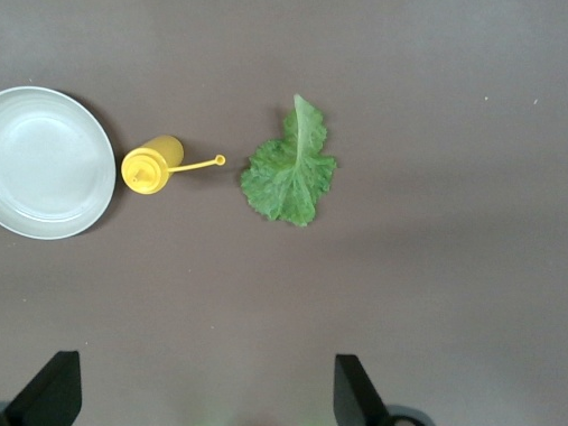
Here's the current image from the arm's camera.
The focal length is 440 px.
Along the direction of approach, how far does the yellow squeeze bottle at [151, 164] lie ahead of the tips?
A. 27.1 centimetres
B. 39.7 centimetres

A

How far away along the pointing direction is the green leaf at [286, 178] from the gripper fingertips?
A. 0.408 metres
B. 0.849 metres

A

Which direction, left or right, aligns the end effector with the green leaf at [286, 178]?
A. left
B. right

B

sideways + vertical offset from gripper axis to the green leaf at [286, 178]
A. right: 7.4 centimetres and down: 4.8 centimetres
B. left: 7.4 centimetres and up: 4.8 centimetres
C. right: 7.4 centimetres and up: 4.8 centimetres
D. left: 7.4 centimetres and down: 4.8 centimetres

C

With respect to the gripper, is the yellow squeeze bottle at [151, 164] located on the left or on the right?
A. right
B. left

B

